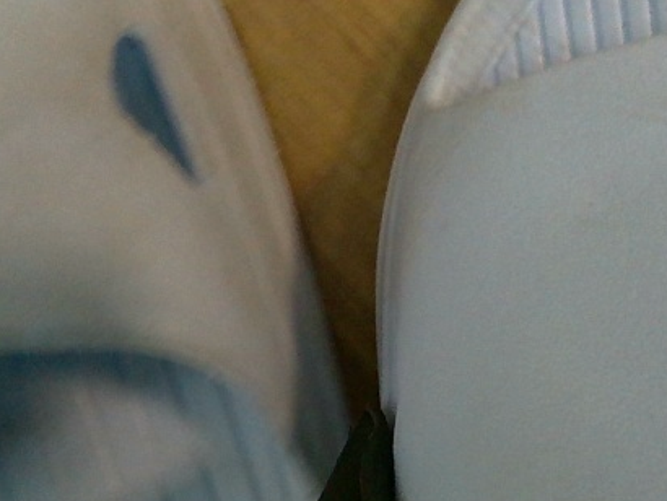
Question: Tell me the distance from the camera to the spot at pixel (x=244, y=62). A rough figure will do.
Answer: 12 centimetres

Question: farther from camera: the spot at pixel (x=575, y=179) or the spot at pixel (x=326, y=231)?
Answer: the spot at pixel (x=326, y=231)

Question: What distance is the spot at pixel (x=549, y=49) from the camera at? A rough figure will do.
Answer: 9 centimetres

